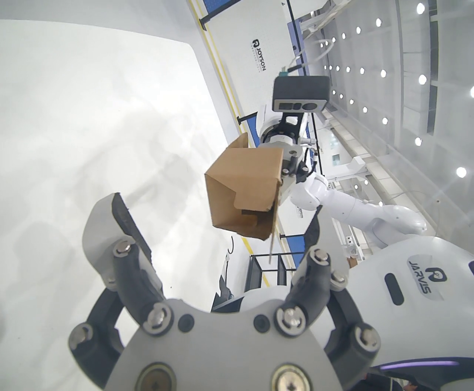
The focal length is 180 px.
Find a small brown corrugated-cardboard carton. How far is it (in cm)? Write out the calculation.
Position in the image: (244, 179)
Opposite edges: (205, 179), (279, 189)
Apparent size = sqrt((279 - 205)^2 + (189 - 179)^2) = 75 px
Actual size: about 8.2 cm
Depth = focal length * actual size / apparent size = 180 * 8.2 / 75 = 19.7 cm
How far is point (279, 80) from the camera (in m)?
0.211
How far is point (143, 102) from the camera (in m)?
0.337
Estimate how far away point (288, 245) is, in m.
3.858
